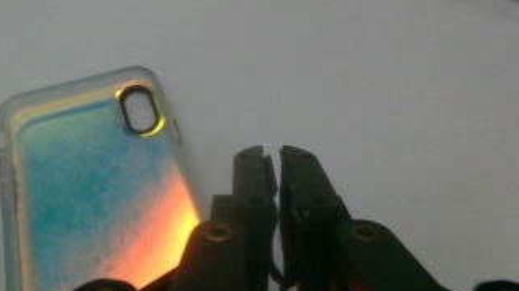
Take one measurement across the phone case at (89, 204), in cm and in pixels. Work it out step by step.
Physical size ≈ 7.6 cm
Opposite edges: (4, 225), (188, 180)
Size in pixels = √((188 − 4)² + (225 − 180)²) = 189 px
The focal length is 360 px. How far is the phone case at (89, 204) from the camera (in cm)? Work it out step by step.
Distance = focal length × physical size / size in pixels = 360 × 7.6 / 189 = 14.5 cm
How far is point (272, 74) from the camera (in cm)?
19.5
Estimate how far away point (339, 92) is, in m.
0.19
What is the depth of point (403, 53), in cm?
21.1
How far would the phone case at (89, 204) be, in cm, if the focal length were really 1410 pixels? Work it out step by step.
Distance = focal length × physical size / size in pixels = 1410 × 7.6 / 189 = 56.7 cm
